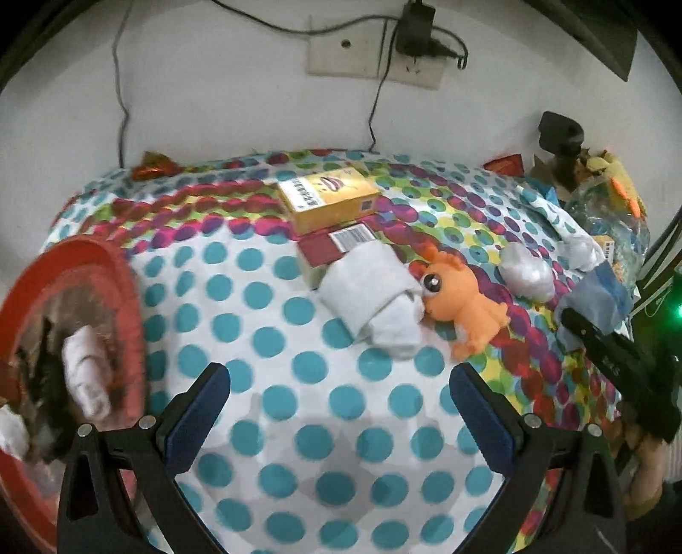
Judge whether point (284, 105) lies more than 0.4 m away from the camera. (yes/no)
no
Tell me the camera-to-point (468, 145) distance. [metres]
Roughly 0.339 m from the viewpoint.
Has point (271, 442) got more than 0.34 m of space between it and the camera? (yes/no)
no
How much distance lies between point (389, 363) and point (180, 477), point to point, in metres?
Straight line: 0.171 m.
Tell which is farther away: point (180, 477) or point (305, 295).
Farther: point (305, 295)
